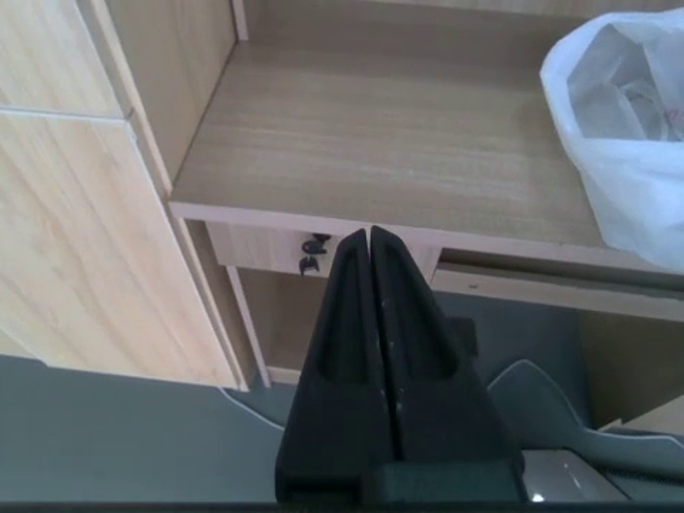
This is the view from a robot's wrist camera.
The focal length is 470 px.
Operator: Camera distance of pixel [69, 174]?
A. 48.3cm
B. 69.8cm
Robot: A
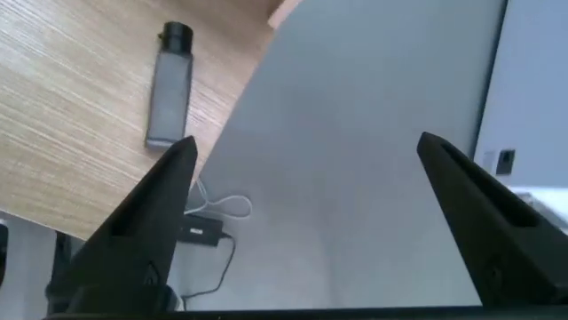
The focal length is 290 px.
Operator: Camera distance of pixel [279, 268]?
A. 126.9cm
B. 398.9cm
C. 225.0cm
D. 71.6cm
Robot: A
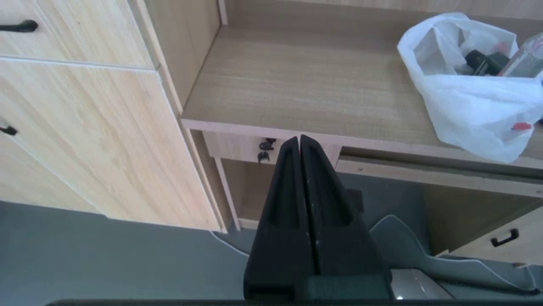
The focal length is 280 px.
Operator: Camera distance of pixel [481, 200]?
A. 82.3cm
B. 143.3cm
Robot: A
